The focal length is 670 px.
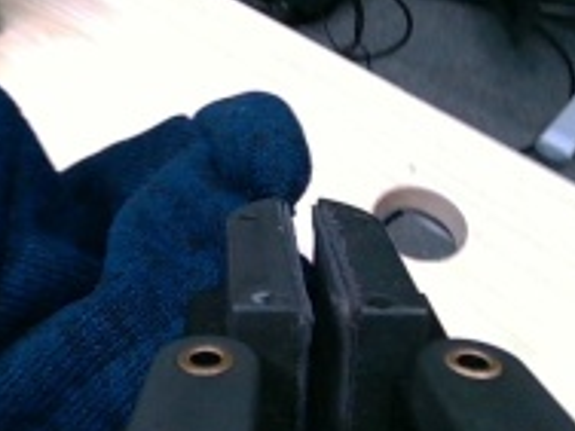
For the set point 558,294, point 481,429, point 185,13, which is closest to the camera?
point 481,429

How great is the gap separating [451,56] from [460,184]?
1.428m

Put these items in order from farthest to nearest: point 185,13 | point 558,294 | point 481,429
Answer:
point 185,13
point 558,294
point 481,429

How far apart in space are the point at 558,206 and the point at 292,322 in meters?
0.334

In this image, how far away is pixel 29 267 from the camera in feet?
0.524

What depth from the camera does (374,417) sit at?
0.080 meters

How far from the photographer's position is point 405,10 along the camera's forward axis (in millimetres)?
1813

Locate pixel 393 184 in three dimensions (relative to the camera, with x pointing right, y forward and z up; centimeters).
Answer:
(5.7, 37.2, 1.7)

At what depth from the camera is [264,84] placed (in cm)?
41.2

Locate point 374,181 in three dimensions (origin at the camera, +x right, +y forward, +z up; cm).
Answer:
(4.7, 37.2, 1.9)

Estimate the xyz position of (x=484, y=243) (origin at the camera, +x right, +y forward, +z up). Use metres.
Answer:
(0.101, 0.354, -0.014)

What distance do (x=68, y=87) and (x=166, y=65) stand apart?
6.2cm

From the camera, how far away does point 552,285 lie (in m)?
0.342

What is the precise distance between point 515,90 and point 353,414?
1.706 metres

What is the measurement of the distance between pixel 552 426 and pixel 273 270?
37 millimetres

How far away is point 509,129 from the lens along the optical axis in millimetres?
1575

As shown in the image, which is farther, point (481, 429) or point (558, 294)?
point (558, 294)

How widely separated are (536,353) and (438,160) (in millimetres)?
122

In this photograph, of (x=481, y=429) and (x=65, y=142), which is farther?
(x=65, y=142)

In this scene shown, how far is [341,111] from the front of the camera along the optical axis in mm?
405

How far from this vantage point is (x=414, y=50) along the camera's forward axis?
171.8 centimetres

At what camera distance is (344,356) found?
0.260ft
